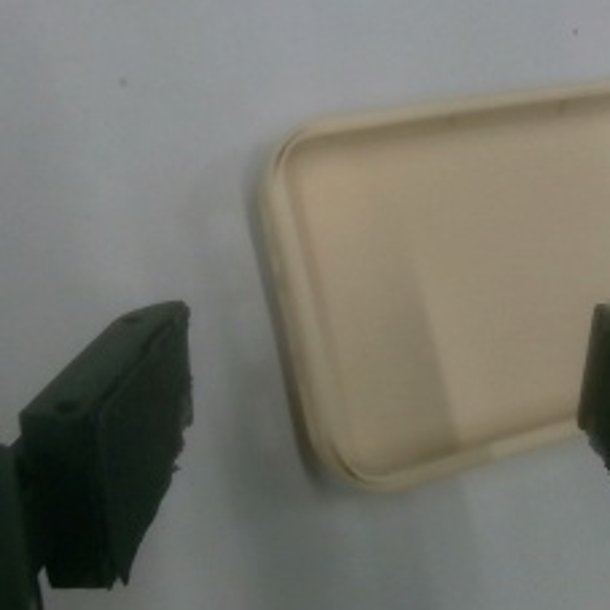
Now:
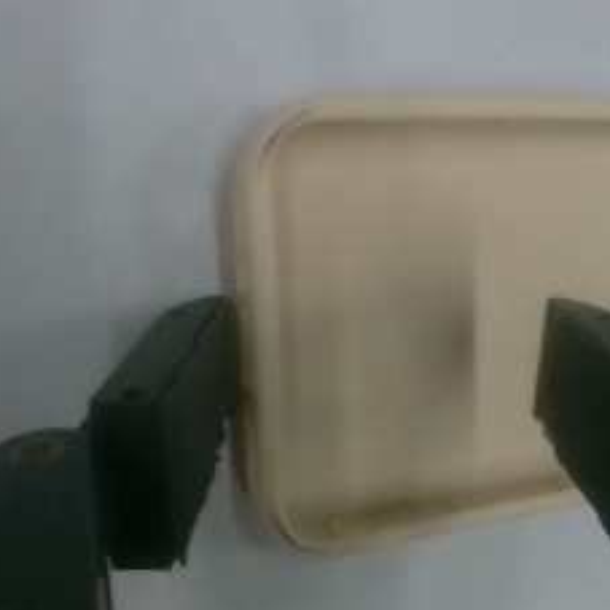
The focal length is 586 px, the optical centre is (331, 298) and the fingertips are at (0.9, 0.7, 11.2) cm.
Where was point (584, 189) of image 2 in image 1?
[540, 167]
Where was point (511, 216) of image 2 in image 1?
[484, 199]
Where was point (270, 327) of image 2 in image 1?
[308, 308]
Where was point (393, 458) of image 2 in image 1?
[438, 410]
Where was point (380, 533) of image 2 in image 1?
[436, 463]
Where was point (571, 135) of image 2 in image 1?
[517, 124]
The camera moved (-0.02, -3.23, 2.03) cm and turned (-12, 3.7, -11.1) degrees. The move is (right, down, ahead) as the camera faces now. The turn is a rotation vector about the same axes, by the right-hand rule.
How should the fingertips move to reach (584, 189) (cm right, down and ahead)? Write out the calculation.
Match in image 1: (540, 167)
Lens distortion: small
Without the rotation = (540, 167) rotated by (12, -3.7, 11.1) degrees = (544, 78)
Parallax in y = 78 − 189 = -111 px
Pixels from centre = 78 − 298 = -220 px
Depth = (focal length × move down − pixels from centre × move ahead) ÷ parallax = (586 × (-3.23) − (-220) × 2.03) ÷ (-111) = (-1892.78 − (-446.6)) ÷ (-111) = -1446.18 ÷ (-111) = 13.0 cm
Right of the camera = (x − centre x) × depth ÷ focal length = (584 − 331) × 13.0 ÷ 586 = 5.6 cm
Down from the camera = (y − centre y) × depth ÷ focal length = (189 − 298) × 13.0 ÷ 586 = -2.4 cm
From the fingertips = (right, down, depth) − fingertips = (5.6, -2.4, 13.0) − (0.9, 0.7, 11.2) = (4.7, -3.1, 1.8) cm
Between the fingers? no
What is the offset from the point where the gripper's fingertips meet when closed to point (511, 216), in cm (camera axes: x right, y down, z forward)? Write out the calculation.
Match in image 1: (484, 199)
Lens distortion: small
Without the rotation = (484, 199) rotated by (12, -3.7, 11.1) degrees = (480, 99)
Parallax in y = 99 − 216 = -117 px
Pixels from centre = 99 − 298 = -199 px
Depth = (focal length × move down − pixels from centre × move ahead) ÷ parallax = (586 × (-3.23) − (-199) × 2.03) ÷ (-117) = (-1892.78 − (-403.97)) ÷ (-117) = -1488.81 ÷ (-117) = 12.7 cm
Right of the camera = (x − centre x) × depth ÷ focal length = (511 − 331) × 12.7 ÷ 586 = 3.9 cm
Down from the camera = (y − centre y) × depth ÷ focal length = (216 − 298) × 12.7 ÷ 586 = -1.8 cm
From the fingertips = (right, down, depth) − fingertips = (3.9, -1.8, 12.7) − (0.9, 0.7, 11.2) = (3.0, -2.5, 1.5) cm
Between the fingers? no
